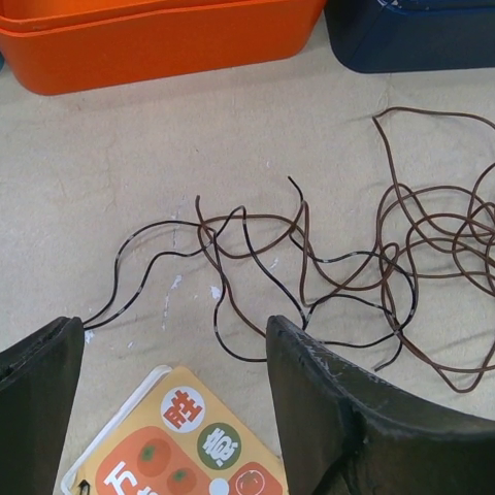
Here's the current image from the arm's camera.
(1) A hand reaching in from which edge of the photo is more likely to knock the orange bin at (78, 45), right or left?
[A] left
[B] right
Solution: A
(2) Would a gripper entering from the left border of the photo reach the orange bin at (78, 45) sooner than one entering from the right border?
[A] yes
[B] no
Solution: A
